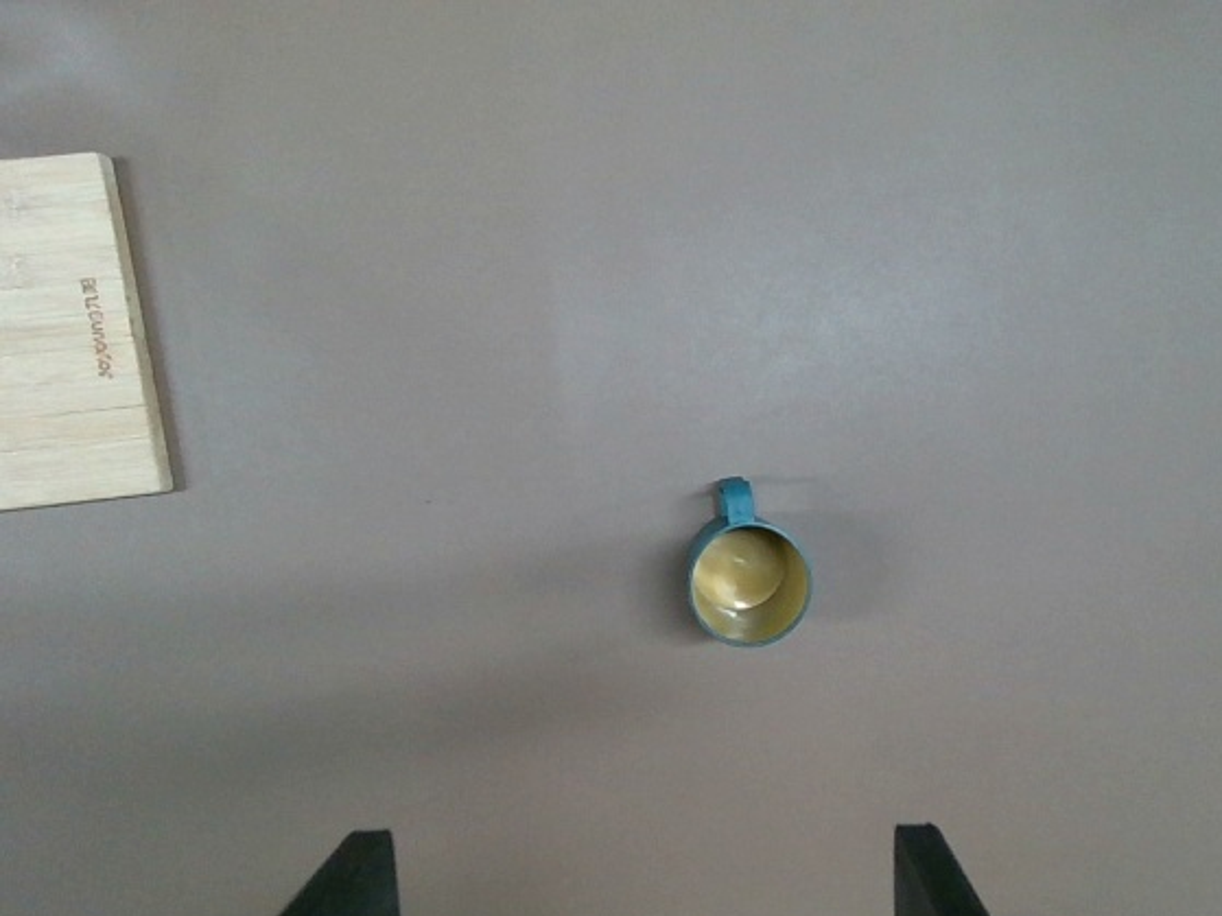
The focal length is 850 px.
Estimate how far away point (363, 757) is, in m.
0.656
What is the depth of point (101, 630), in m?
0.636
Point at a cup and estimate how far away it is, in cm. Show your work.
Pixel: (750, 573)
Opposite edges: (704, 528), (787, 632)
Size in the image = √((787 − 704)² + (632 − 528)²) = 133 px
Real size ≈ 9.4 cm
Distance from the camera = focal length × real size ÷ size in the image = 850 × 9.4 ÷ 133 = 60.1 cm
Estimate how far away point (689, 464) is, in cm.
63.2
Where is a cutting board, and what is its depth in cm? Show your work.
Pixel: (79, 414)
Opposite edges: (55, 158), (86, 500)
Size in the image = √((86 − 55)² + (500 − 158)²) = 343 px
Real size ≈ 23.6 cm
Distance from the camera = focal length × real size ÷ size in the image = 850 × 23.6 ÷ 343 = 58.5 cm
